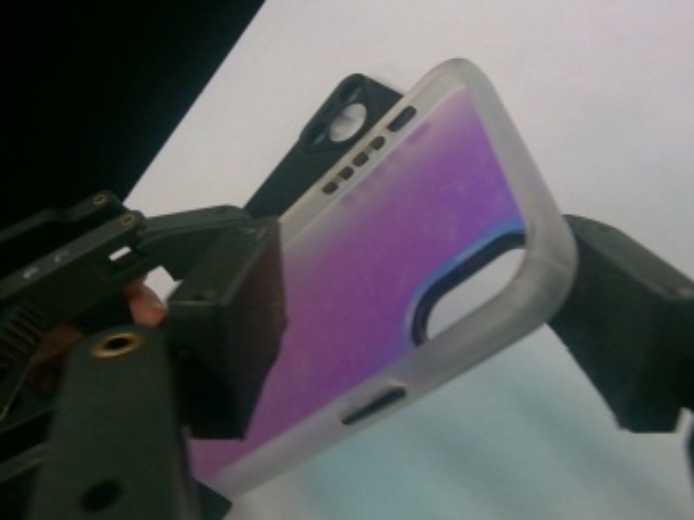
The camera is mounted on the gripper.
The distance from the camera to the spot at pixel (313, 490) is 22.3 cm.
Looking at the spot at pixel (658, 100) and the spot at pixel (170, 369), what sits nearer the lens is the spot at pixel (170, 369).
The estimated depth of the spot at pixel (7, 432) from the camera is 9.5 cm.
From where the picture was taken, the spot at pixel (302, 243) is about 14.6 cm away.
From the viewpoint of this photo, the spot at pixel (617, 490) is 15.0 cm away.
The camera sees the spot at pixel (337, 215) at a depth of 13.8 cm.
The distance of the spot at pixel (7, 432) from the spot at pixel (337, 215) is about 8.8 cm.
